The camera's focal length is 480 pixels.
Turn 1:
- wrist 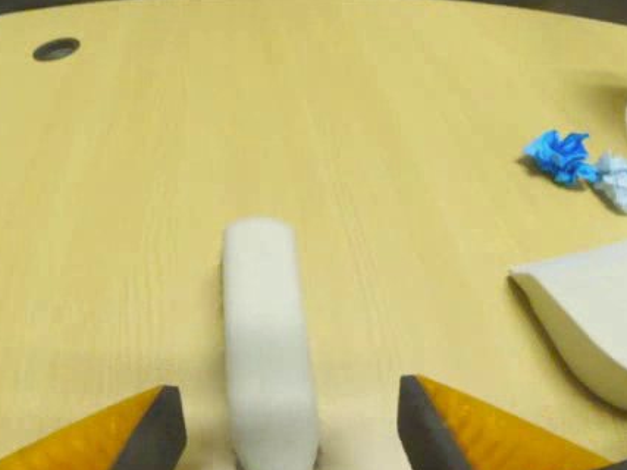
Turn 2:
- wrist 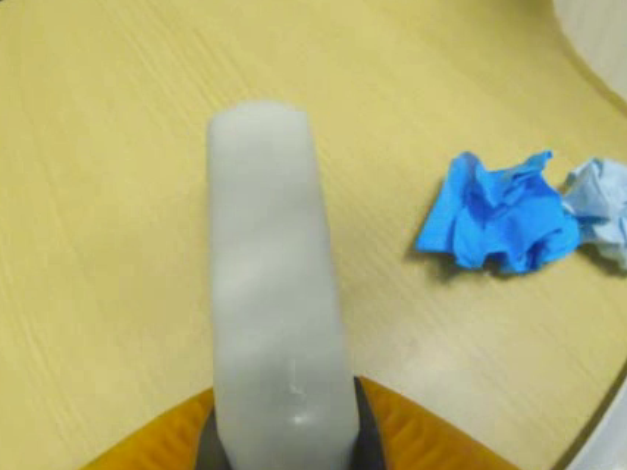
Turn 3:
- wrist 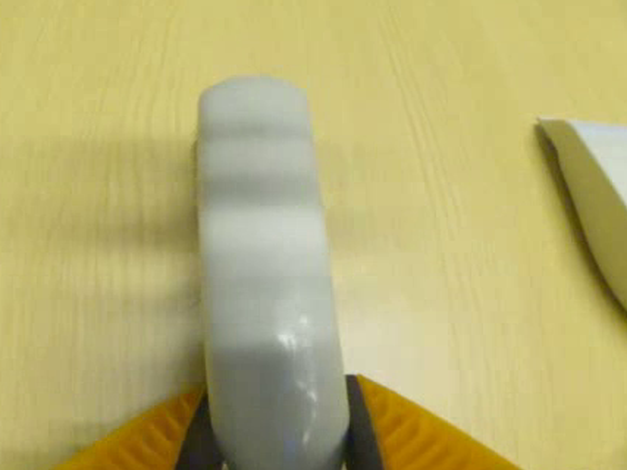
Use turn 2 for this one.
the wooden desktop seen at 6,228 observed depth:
0.18 m
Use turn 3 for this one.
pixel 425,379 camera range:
0.17 m
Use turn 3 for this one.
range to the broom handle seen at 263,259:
0.11 m
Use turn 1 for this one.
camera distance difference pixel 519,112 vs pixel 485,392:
0.18 m
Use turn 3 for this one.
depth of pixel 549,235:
0.21 m
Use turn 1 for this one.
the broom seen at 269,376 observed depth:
0.19 m
